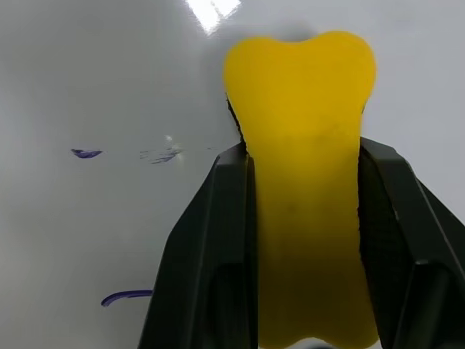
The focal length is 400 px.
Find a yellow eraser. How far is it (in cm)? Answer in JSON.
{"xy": [298, 94], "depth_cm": 8.4}
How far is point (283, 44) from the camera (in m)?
0.084
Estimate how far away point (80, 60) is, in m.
0.096
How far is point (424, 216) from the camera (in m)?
0.067
